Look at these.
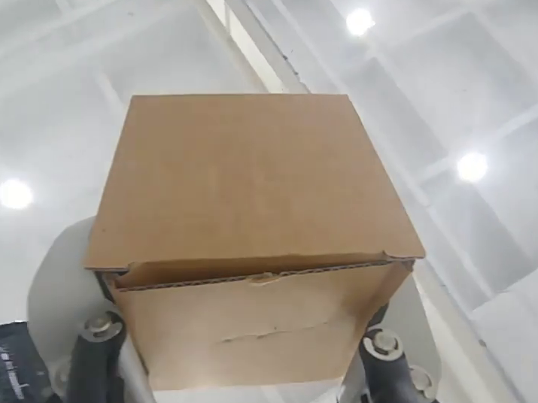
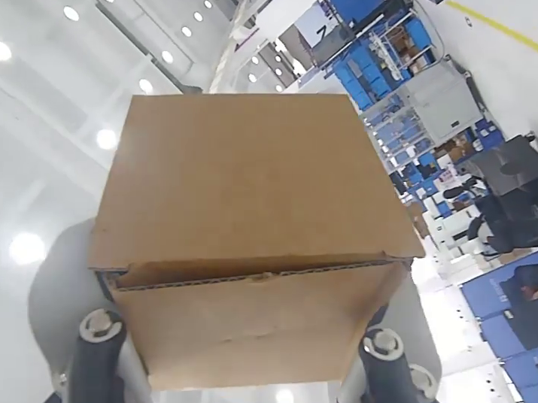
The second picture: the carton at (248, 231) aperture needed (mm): 82
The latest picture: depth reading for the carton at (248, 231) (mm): 90
